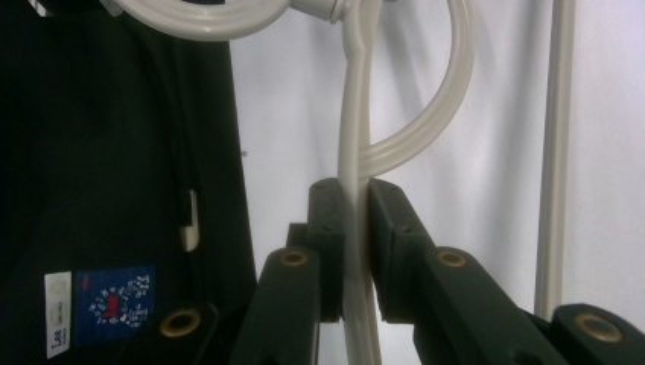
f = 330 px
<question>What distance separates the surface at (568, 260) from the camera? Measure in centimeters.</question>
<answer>approx. 15.4 cm</answer>
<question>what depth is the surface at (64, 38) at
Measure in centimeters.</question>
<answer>approx. 23.7 cm</answer>
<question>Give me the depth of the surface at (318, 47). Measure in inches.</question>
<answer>approx. 7.8 in</answer>
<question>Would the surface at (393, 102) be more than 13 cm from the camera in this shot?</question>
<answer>yes</answer>
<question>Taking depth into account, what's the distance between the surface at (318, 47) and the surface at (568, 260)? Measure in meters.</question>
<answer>approx. 0.172 m</answer>
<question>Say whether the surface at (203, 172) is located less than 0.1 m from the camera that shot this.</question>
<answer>no</answer>
